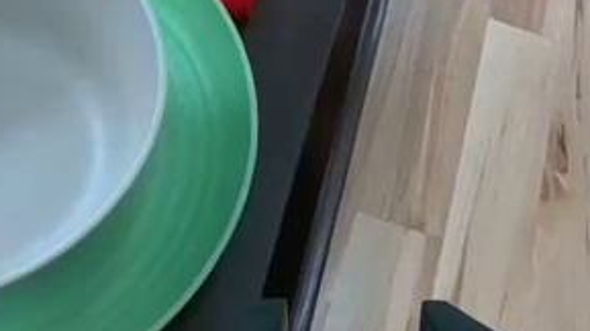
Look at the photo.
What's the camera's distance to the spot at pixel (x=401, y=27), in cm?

About 37.6 cm

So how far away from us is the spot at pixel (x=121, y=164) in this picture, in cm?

About 27.2 cm

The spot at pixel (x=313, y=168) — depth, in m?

About 0.315 m

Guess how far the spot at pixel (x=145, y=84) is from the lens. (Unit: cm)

About 25.9 cm

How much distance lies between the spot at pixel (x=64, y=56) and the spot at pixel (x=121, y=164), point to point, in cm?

About 6.1 cm

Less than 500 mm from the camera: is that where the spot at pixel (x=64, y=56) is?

Yep

